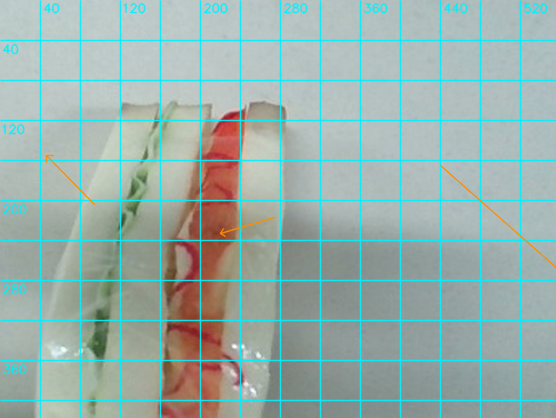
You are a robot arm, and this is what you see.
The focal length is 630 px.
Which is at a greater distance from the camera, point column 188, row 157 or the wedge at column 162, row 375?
point column 188, row 157
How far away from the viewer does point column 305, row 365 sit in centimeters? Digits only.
23.2
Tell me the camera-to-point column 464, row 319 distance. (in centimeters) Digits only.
24.0
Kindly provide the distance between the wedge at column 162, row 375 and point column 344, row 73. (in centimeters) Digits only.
13.5
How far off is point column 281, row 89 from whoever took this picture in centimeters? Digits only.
21.3
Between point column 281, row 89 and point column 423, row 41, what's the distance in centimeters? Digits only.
4.9
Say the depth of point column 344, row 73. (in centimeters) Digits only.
21.6
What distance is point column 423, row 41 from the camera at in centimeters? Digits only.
22.0
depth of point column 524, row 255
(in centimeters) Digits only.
24.0
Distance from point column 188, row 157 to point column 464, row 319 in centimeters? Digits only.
13.7
